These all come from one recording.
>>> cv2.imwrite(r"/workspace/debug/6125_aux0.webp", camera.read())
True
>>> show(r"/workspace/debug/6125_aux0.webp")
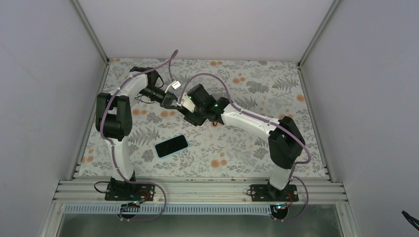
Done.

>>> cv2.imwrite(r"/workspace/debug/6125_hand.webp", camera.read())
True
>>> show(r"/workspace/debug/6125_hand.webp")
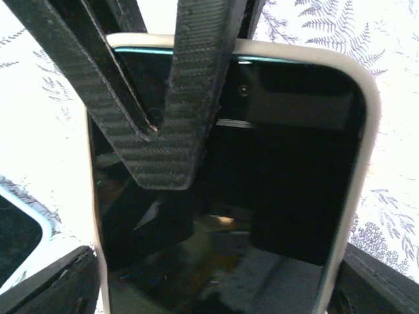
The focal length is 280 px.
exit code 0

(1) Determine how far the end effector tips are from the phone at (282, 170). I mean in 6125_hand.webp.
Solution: 42 millimeters
